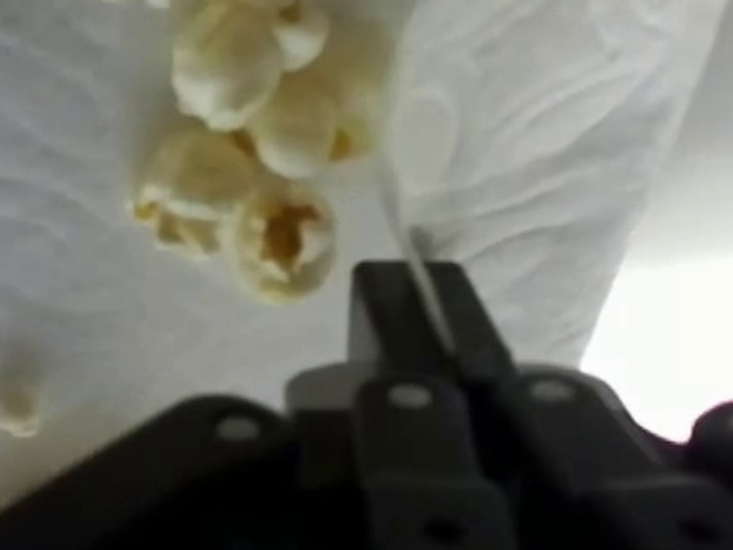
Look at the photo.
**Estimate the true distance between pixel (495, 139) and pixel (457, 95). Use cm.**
1.0cm

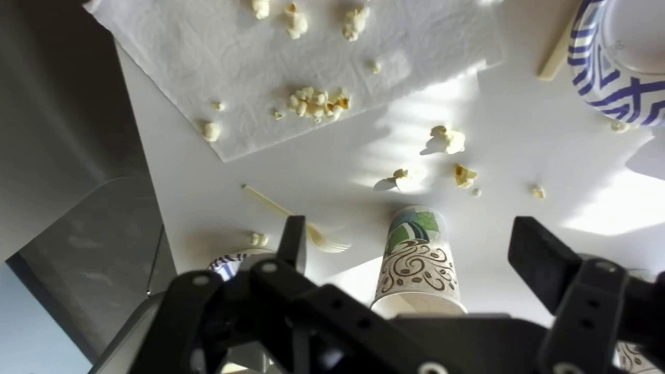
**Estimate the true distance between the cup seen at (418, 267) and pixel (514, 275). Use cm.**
19.9cm

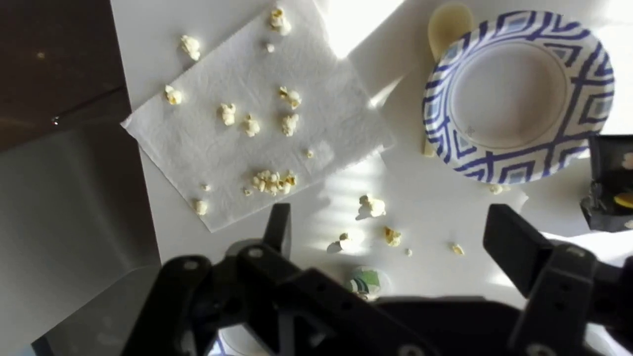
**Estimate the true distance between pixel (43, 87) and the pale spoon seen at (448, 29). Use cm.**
163.4cm

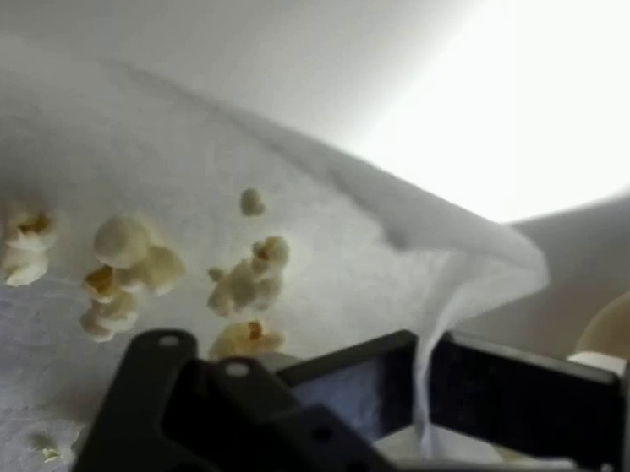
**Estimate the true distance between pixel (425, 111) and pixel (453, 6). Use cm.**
2.6cm

